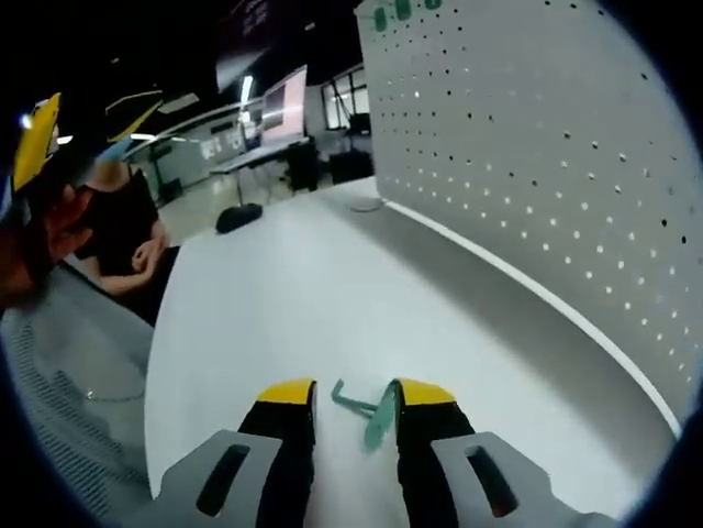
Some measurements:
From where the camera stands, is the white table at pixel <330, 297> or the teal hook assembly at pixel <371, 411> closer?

The teal hook assembly.

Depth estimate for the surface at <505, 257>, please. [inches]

8.1 in.

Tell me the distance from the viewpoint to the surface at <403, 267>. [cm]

23.8 cm.

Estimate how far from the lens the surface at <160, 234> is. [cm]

56.4 cm.

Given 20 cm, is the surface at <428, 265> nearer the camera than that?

No.

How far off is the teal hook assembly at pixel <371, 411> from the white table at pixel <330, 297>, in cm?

11.4 cm.

